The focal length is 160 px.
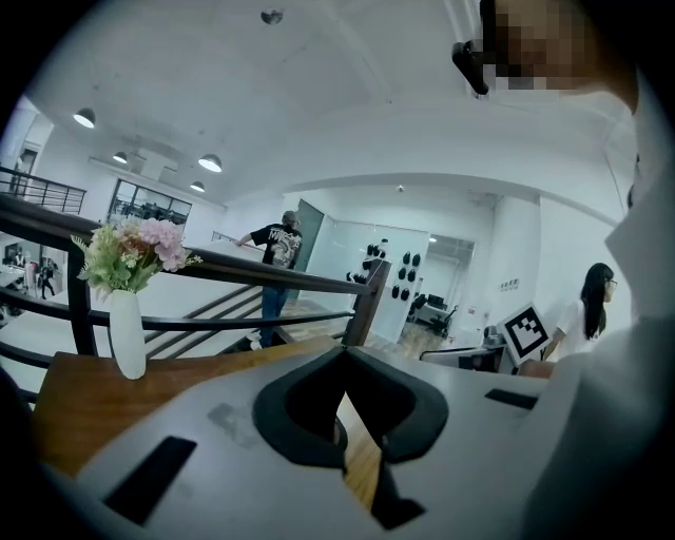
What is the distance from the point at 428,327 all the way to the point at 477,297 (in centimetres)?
382.0

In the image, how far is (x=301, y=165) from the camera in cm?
227.7

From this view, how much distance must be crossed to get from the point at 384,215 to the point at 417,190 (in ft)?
2.977

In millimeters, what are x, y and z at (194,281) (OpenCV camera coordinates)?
(-1541, 128, 1334)

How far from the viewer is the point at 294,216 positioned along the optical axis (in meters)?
1.760

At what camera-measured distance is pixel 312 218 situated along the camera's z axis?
3.680m

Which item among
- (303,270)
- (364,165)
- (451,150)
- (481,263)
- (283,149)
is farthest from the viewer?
(303,270)

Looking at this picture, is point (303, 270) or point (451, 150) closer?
point (451, 150)

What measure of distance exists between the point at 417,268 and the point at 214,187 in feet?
21.455

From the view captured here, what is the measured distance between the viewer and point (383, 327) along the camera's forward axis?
3.074 meters

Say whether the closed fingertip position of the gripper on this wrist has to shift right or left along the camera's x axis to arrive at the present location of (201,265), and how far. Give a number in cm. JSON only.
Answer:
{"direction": "left", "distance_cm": 38.1}

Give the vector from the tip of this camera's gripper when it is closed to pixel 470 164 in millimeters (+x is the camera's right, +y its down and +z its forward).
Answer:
(1097, -947, 870)

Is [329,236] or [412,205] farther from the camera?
[329,236]

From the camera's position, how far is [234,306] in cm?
171.1

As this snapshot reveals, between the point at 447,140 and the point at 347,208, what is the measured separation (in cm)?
304.7

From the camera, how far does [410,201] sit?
10.219ft

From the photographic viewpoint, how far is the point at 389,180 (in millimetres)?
1527

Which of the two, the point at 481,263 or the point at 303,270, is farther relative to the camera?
the point at 303,270

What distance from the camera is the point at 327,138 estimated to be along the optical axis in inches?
79.95

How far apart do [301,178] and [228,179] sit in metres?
3.730

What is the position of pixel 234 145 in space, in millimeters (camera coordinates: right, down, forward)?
(-2517, -2951, 2797)

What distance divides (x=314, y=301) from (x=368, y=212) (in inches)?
101.21

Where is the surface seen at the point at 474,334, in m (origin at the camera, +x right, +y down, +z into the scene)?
(1.674, 0.830, 1.574)

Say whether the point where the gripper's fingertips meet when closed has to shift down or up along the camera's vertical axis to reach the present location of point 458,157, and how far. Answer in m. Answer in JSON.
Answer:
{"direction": "up", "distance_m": 1.038}

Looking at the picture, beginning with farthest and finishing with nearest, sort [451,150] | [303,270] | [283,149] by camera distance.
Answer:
1. [303,270]
2. [283,149]
3. [451,150]

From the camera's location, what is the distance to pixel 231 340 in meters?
1.670

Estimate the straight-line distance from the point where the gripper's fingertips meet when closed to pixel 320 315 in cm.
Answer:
80.9
